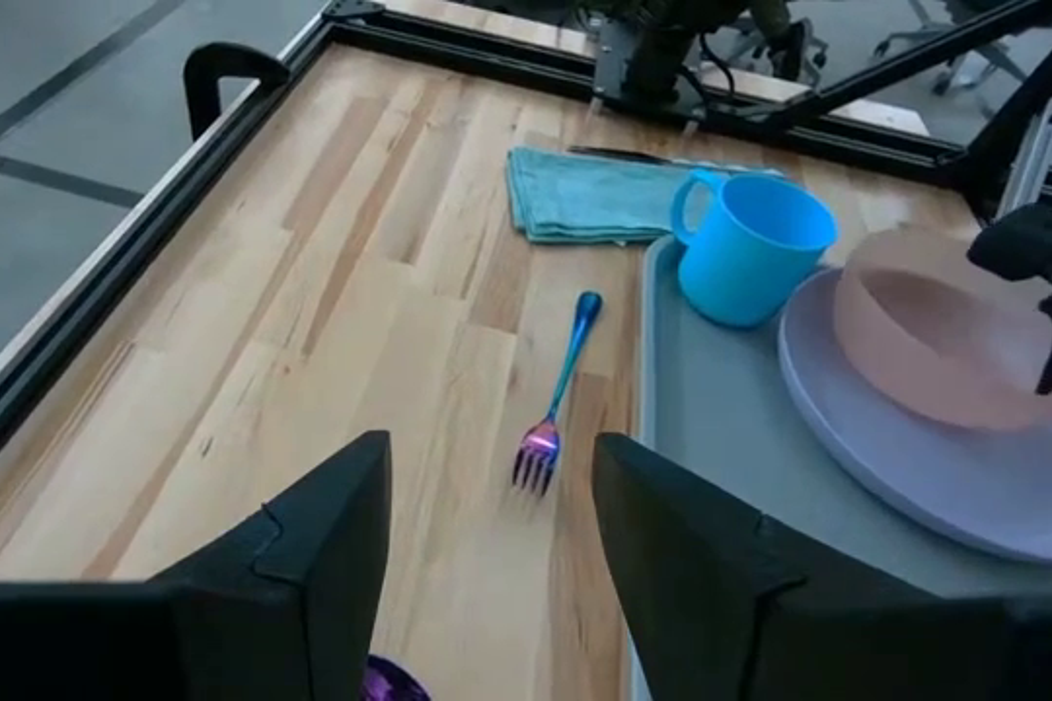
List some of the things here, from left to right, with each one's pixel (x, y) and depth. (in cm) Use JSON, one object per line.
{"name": "iridescent metal fork", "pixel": [540, 446], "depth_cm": 40.4}
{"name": "teal folded cloth", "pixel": [554, 197], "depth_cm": 58.3}
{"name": "blue plastic mug", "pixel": [760, 236], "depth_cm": 42.8}

